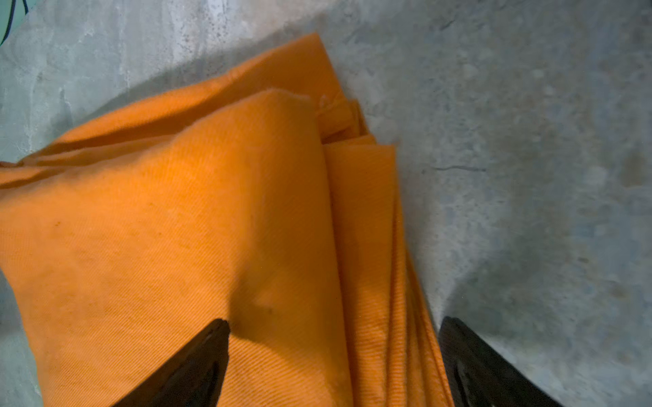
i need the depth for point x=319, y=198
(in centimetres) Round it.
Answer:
about 9 cm
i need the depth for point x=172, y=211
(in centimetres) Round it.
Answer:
about 10 cm
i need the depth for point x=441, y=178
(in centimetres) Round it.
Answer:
about 10 cm
